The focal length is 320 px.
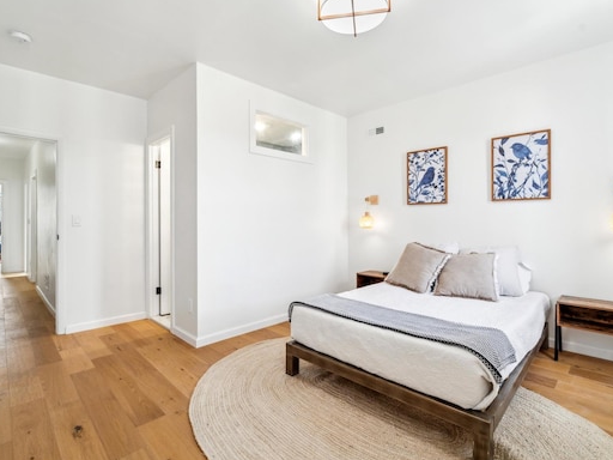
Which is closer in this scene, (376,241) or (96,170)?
(96,170)

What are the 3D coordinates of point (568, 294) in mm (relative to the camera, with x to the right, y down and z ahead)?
(2391, 588, 2854)

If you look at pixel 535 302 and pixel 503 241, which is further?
pixel 503 241

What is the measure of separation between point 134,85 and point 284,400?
140 inches

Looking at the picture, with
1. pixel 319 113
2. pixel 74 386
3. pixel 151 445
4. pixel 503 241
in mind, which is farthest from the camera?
pixel 319 113

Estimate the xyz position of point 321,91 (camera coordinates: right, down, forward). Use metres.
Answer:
(0.18, -1.60, 3.76)

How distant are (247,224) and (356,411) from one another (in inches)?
84.3

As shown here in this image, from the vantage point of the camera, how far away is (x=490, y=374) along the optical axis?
57.8 inches

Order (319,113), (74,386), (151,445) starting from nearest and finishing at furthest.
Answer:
1. (151,445)
2. (74,386)
3. (319,113)

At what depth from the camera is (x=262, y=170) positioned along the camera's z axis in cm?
362

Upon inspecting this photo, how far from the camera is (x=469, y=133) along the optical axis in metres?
3.46

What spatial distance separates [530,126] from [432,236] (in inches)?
56.4

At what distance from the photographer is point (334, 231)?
14.9ft

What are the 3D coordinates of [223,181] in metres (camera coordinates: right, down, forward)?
(-0.84, -0.49, 3.26)

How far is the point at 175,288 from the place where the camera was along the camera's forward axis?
336 cm

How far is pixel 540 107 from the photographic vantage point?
3032mm

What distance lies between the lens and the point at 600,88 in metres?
2.74

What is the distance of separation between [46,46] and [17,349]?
2.69 meters

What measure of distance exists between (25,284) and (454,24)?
7844 mm

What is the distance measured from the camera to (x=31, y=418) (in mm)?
1892

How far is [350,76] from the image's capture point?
336 centimetres

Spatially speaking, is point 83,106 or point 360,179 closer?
point 83,106

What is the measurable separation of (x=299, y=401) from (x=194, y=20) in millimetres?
2844
